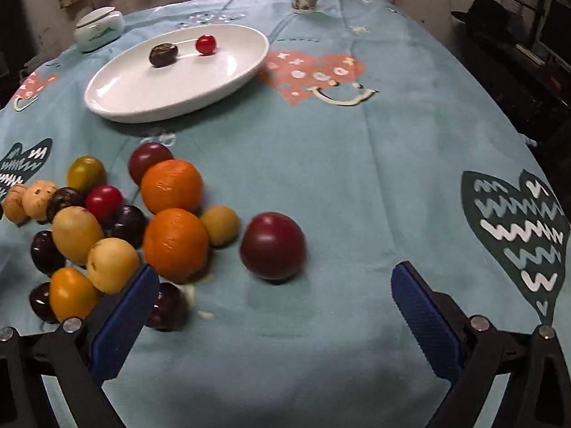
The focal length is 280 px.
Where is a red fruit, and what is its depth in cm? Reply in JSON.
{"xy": [273, 242], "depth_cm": 15.1}
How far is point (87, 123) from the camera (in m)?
0.297
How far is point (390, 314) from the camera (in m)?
0.144
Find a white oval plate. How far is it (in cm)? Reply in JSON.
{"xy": [129, 91], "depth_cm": 33.2}
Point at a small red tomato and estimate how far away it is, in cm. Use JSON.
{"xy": [205, 43], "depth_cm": 36.1}
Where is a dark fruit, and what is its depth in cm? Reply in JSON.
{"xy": [170, 312], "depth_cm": 13.7}
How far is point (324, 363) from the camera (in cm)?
13.0
